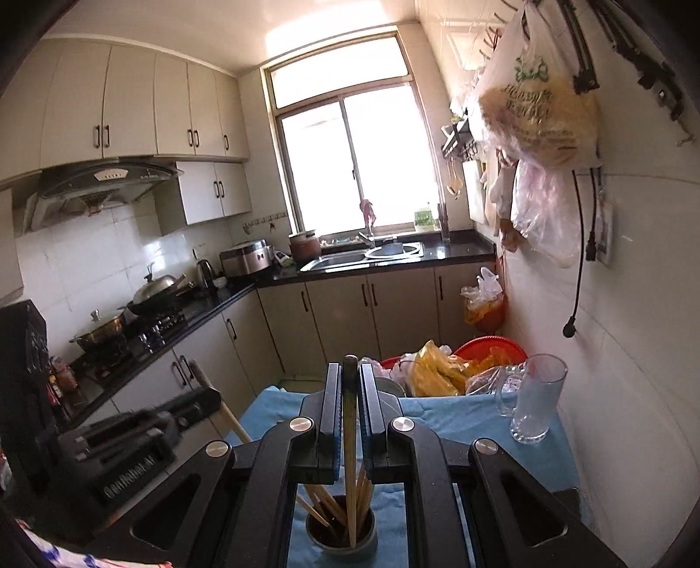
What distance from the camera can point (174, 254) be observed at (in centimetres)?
160.6

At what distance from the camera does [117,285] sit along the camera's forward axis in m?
1.142

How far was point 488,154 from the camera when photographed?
0.791 metres

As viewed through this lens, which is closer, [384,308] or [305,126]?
[384,308]

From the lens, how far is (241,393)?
1438mm

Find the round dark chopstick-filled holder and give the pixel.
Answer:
(341,535)

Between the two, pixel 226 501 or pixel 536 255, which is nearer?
pixel 226 501

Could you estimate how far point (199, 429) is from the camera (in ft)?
3.514

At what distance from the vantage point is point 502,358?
2.605 feet

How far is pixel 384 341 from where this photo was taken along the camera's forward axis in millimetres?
1589

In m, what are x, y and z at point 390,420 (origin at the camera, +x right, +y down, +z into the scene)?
(0.015, 0.040, 0.083)

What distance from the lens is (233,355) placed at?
55.80 inches

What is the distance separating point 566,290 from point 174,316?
167.1cm

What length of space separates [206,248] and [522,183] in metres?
2.097

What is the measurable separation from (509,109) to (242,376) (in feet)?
5.400

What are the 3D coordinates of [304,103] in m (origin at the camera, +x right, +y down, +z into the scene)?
(-0.322, -1.578, 1.694)

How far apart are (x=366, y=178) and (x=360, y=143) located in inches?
11.10

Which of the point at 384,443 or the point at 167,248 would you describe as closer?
the point at 384,443
